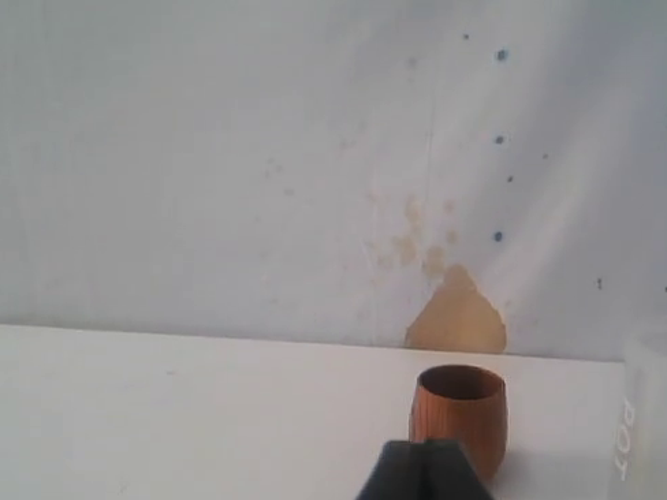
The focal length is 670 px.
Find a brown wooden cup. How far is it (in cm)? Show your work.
Position in the image: (459, 402)
Endpoints: (411, 410), (506, 428)
Size in the image = sqrt((506 - 411)**2 + (428 - 410)**2) = 97 px
Physical size ~ 7.2 cm
Depth = focal length * physical size / size in the image = 670 * 7.2 / 97 = 49.7 cm
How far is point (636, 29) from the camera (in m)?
0.612
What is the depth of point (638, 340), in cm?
43.2
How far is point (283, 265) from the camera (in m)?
0.694
